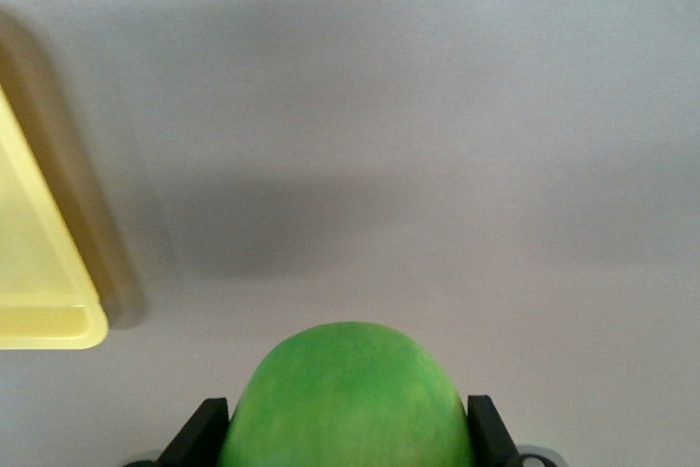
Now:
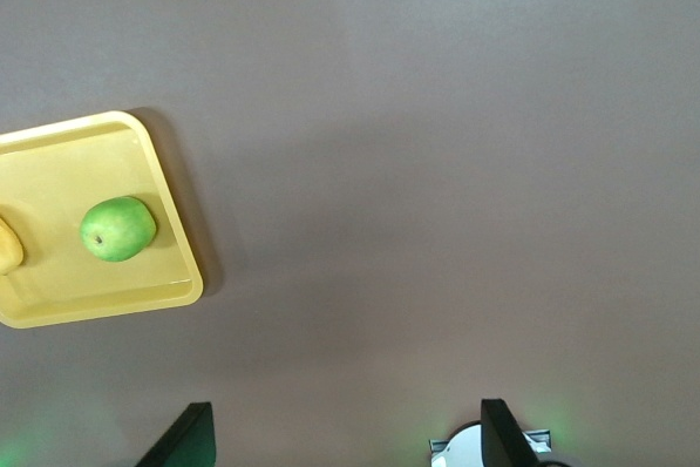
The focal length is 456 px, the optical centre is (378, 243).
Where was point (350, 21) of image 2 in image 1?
out of view
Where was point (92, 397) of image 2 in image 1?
out of view
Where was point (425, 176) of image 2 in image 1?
[499, 207]
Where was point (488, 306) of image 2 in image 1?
[539, 389]
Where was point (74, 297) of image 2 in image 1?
out of view
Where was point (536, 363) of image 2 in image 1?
[580, 454]
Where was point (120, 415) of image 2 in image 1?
out of view
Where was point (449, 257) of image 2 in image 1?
[503, 324]
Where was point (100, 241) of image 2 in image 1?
out of view
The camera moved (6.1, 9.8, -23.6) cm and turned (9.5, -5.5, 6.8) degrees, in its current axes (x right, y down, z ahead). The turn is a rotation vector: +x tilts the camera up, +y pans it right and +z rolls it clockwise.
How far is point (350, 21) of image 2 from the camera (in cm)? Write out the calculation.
Same point in image 1: out of view, so can't triangulate
Depth by eye ≈ 49.5 cm
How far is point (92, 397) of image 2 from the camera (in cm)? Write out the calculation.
Same point in image 1: out of view, so can't triangulate
Depth by eye ≈ 74.6 cm
